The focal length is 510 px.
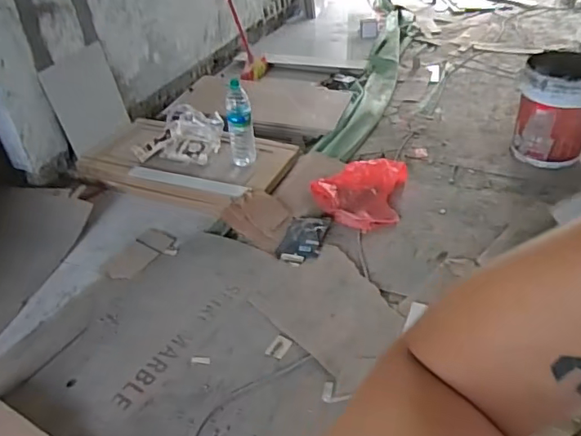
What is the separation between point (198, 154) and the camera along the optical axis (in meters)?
1.981

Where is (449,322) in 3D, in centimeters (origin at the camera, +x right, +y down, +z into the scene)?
(8.7, 5.8, 27.5)

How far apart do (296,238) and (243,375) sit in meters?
0.538

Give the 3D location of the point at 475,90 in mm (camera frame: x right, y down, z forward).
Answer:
(943, -647, 2614)

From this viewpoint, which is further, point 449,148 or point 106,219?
point 449,148

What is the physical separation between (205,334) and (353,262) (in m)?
0.517

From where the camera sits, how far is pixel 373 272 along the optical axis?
159.5 centimetres

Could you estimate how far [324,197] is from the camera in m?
1.878

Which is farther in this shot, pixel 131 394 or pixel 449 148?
pixel 449 148

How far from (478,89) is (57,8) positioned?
1.939 m

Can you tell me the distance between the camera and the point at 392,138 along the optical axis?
7.270ft

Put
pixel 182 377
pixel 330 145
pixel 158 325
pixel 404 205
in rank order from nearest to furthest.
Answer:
pixel 182 377, pixel 158 325, pixel 404 205, pixel 330 145

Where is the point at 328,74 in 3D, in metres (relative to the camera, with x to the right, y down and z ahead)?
(0.198, -0.739, 2.688)

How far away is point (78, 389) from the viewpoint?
1.282 meters

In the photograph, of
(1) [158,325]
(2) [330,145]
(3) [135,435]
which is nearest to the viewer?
(3) [135,435]

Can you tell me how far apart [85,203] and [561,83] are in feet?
5.845

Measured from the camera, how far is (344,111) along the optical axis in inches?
90.94

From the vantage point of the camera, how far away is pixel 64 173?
1.951m

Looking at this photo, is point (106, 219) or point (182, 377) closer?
point (182, 377)

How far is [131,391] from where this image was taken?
50.09 inches

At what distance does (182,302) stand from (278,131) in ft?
2.859

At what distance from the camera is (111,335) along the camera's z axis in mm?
1456

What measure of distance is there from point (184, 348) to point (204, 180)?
2.486 ft
